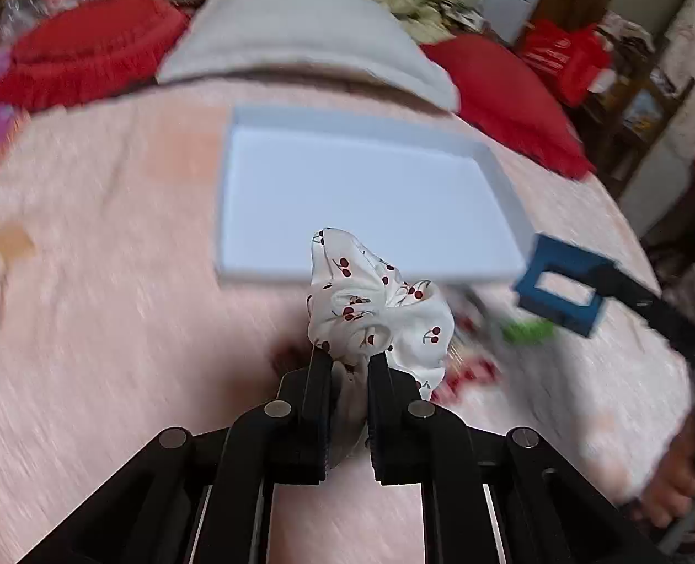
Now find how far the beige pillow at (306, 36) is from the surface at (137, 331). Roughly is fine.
It comes to 0.40 m.

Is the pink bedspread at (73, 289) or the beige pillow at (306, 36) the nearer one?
It looks like the pink bedspread is nearer.

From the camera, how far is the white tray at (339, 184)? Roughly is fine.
Close to 0.34 m.

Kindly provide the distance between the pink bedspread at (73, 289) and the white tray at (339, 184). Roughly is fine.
0.27 m

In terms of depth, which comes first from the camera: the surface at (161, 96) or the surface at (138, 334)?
The surface at (138, 334), it seems.

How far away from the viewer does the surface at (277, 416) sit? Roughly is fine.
The camera is 0.07 m from the surface at (277, 416).

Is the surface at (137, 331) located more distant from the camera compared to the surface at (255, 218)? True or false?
False

